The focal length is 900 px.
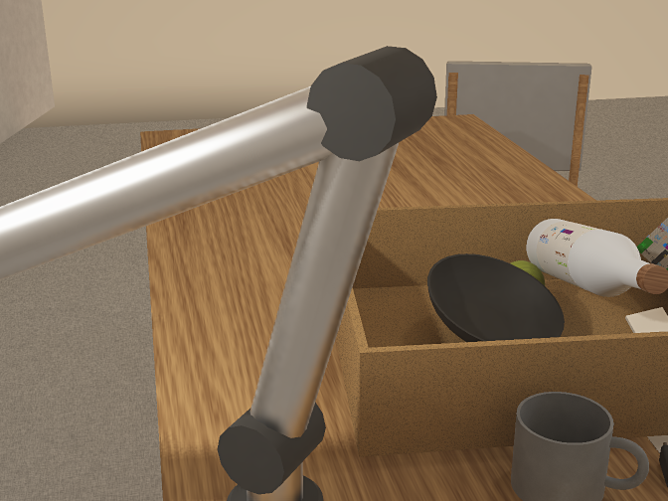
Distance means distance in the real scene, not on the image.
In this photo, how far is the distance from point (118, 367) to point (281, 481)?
6.671 ft

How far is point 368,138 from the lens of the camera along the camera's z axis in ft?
1.929

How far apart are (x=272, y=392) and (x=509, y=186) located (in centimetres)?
107.1

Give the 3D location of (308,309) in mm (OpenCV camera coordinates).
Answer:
(-19, 45, 677)

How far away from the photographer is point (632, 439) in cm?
93.1

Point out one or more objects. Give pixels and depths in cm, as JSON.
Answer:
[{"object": "bottle", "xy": [592, 258], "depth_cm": 101.2}, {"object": "mug", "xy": [567, 462], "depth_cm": 80.1}]

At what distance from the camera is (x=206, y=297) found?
125.5 centimetres

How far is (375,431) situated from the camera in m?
0.898

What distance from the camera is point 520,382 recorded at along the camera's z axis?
892 mm

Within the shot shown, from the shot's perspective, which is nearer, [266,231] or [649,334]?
[649,334]

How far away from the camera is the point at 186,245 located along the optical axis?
4.698ft

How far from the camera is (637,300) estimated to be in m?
1.227

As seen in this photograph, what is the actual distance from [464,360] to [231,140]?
0.376 m

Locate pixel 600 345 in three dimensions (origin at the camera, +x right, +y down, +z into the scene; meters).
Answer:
(0.266, 0.095, 0.885)

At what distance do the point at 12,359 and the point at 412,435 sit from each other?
210.1 cm

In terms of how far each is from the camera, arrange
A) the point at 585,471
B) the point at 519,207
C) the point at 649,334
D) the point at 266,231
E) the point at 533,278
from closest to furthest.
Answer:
the point at 585,471 < the point at 649,334 < the point at 533,278 < the point at 519,207 < the point at 266,231

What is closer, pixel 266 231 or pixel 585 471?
pixel 585 471

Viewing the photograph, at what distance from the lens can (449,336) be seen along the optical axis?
3.727 ft
